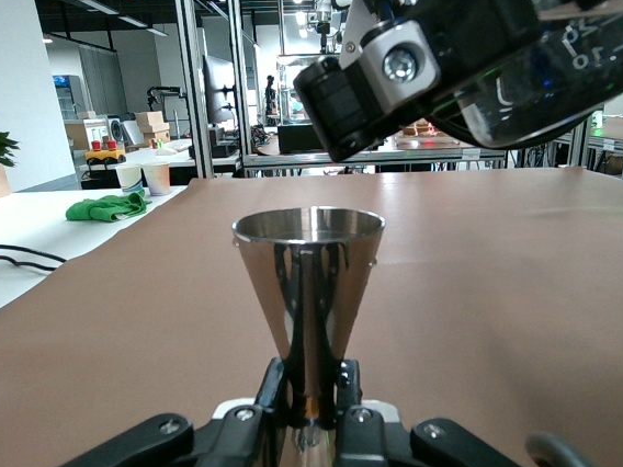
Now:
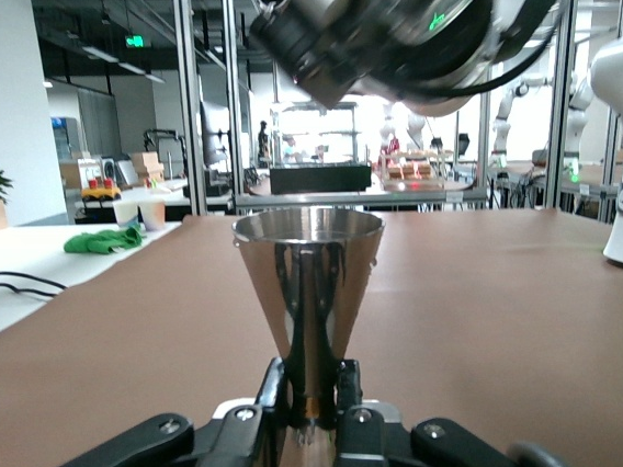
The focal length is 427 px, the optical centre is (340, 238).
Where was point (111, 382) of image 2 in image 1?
[109, 370]
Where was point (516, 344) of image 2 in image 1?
[549, 326]
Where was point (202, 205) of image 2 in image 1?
[208, 167]
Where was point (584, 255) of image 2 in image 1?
[617, 220]
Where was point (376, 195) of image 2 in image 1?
[388, 153]
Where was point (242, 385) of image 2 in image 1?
[251, 375]
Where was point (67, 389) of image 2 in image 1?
[62, 380]
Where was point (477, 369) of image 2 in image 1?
[509, 357]
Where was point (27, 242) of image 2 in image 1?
[30, 209]
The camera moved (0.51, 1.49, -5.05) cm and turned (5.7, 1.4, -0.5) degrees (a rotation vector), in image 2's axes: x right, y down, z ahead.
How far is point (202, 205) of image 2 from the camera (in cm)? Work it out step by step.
Same point in image 1: (208, 167)
Lens distortion: small
With the camera's turn undone = (208, 167) rotated by (-5.7, -1.4, 0.5) degrees = (199, 209)
Disparity in y = 209 - 205 = 4 px, too small to triangulate
Depth: about 136.5 cm
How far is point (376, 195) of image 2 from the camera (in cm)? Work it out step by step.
Same point in image 1: (388, 153)
Lens distortion: small
With the camera's turn undone = (388, 153) rotated by (-5.7, -1.4, 0.5) degrees = (377, 197)
Disparity in y = 197 - 195 = 2 px, too small to triangulate
Depth: about 197.2 cm
